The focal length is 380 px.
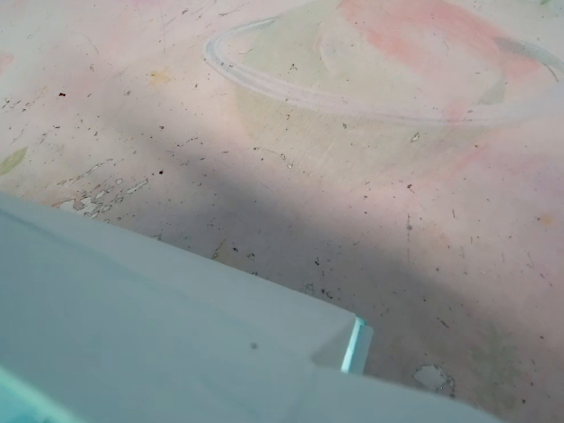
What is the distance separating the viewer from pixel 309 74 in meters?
0.30

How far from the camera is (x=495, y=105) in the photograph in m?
0.26

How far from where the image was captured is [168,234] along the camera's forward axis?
253 mm

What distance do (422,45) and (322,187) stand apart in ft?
0.47

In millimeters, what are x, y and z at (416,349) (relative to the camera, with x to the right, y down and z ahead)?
(67, 64, 200)

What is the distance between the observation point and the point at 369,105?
0.912 ft

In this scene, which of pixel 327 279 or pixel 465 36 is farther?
pixel 465 36

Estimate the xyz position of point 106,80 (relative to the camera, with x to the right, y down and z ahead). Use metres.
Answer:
(-0.159, -0.111, 0.339)

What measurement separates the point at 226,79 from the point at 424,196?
0.18m

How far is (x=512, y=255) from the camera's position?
214mm

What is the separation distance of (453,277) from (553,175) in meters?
0.09

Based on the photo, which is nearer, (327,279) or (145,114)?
(327,279)

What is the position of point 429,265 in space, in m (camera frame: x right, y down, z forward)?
(0.082, 0.027, 0.219)

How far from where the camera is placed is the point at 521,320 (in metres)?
0.20

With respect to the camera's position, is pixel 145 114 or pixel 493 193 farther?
pixel 145 114

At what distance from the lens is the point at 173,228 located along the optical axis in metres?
0.26

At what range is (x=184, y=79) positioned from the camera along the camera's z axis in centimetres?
32.2

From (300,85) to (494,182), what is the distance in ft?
0.49

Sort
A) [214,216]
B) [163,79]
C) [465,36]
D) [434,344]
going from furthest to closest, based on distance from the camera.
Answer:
[163,79]
[465,36]
[214,216]
[434,344]

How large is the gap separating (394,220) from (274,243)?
0.07m

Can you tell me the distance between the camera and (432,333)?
0.665 feet

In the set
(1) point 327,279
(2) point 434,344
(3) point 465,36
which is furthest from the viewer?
(3) point 465,36

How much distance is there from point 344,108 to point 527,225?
0.439 ft
